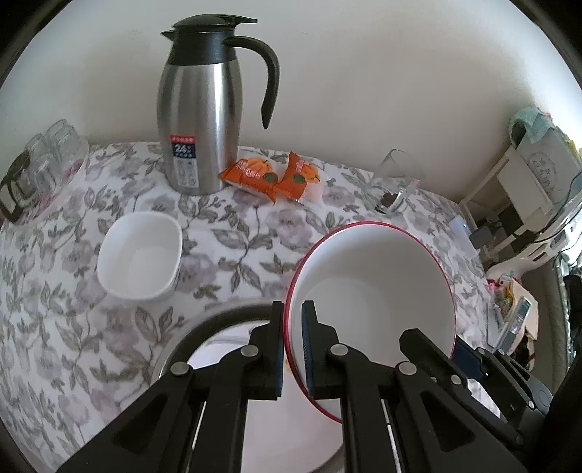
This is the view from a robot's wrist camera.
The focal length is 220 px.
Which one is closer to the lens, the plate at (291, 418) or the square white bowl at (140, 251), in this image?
That would be the plate.
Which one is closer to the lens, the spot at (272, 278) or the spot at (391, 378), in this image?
The closer one is the spot at (391, 378).
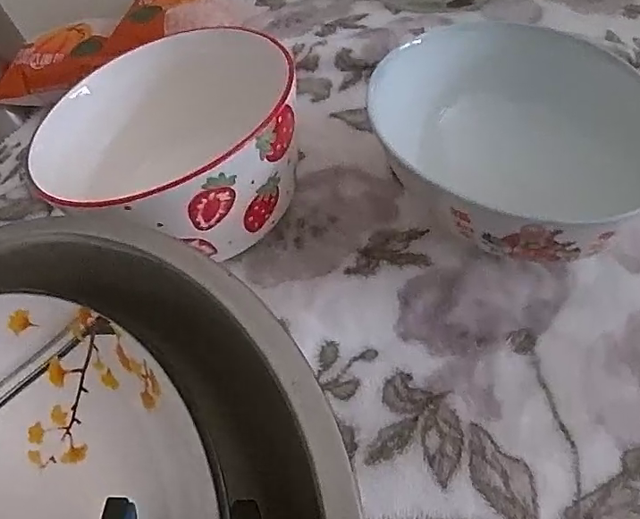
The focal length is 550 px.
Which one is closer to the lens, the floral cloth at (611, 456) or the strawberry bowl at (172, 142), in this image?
That would be the floral cloth.
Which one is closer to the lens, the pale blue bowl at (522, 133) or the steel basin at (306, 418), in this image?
The closer one is the steel basin.
